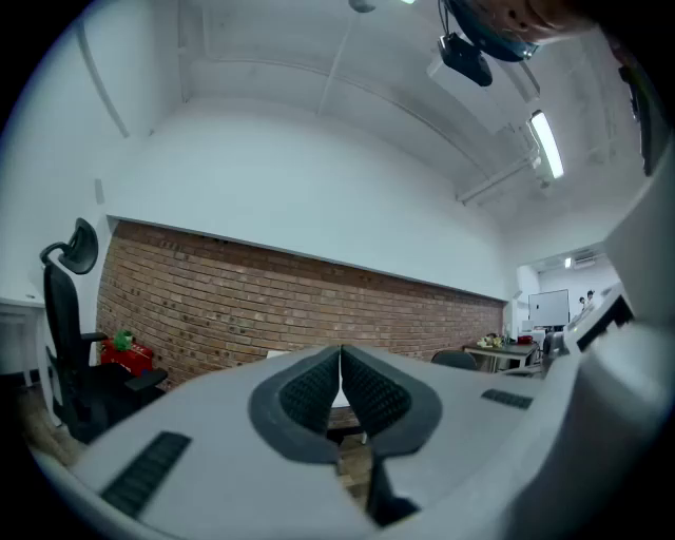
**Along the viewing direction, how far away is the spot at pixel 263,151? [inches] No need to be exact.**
42 in

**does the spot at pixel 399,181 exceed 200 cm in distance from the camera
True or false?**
false

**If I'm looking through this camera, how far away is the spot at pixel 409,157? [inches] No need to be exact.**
68 in

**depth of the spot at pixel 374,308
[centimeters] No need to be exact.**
126 cm

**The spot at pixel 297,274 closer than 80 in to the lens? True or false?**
true

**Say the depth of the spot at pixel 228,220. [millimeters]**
892 mm

